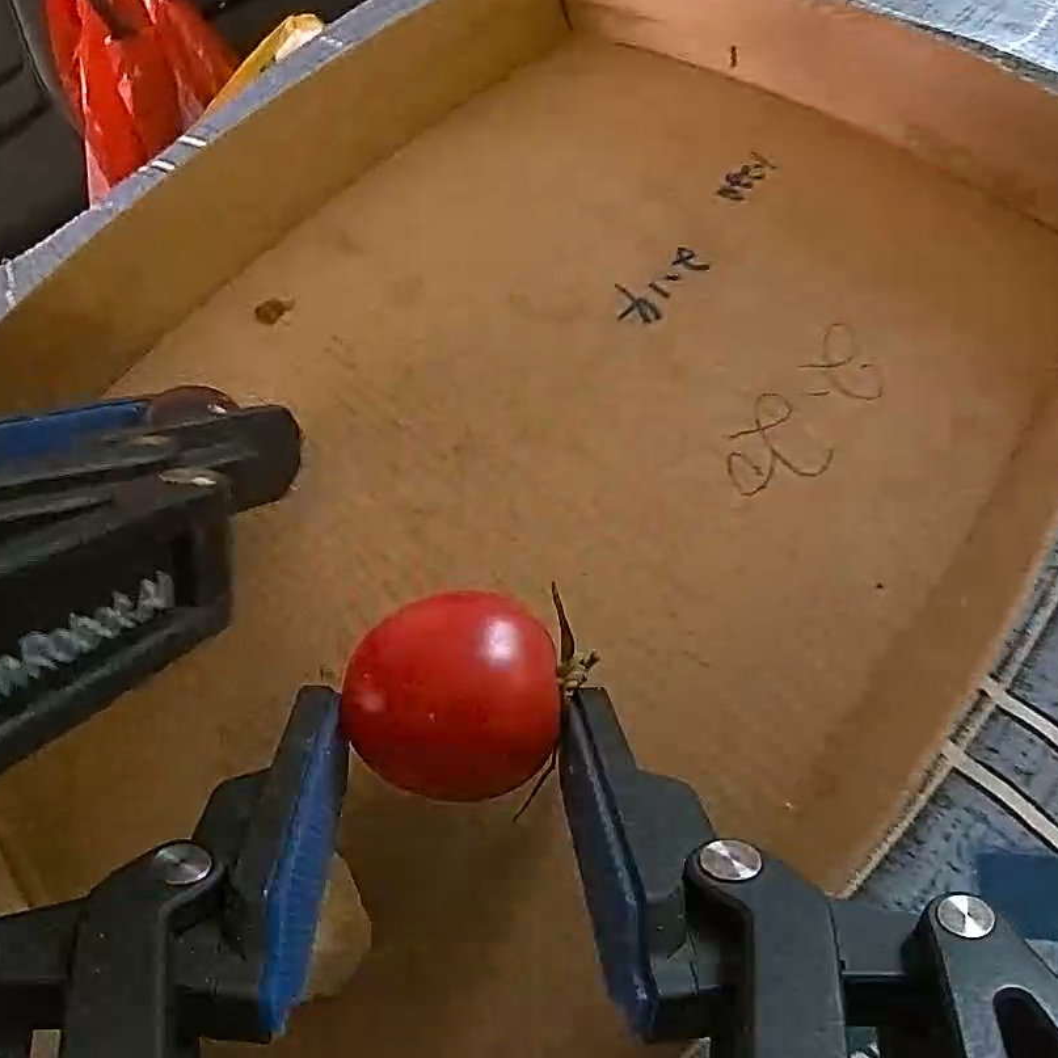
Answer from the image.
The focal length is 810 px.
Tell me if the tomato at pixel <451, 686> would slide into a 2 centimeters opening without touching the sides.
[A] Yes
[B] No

[B] No

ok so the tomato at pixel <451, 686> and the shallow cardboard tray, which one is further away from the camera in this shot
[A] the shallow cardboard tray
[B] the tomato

[A] the shallow cardboard tray

